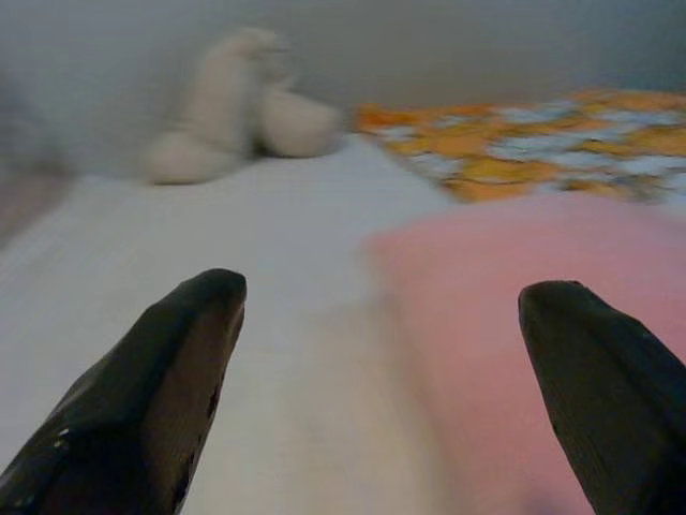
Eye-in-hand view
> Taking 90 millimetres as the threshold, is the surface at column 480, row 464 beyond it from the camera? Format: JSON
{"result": true}
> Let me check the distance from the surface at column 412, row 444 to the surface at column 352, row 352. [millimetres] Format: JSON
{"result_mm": 117}
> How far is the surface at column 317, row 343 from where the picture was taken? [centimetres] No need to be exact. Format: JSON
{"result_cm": 44}
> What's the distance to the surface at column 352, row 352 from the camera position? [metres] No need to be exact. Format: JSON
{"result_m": 0.42}
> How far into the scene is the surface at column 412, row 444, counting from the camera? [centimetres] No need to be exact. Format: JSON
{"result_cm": 33}
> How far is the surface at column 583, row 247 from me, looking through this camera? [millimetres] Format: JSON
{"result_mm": 265}
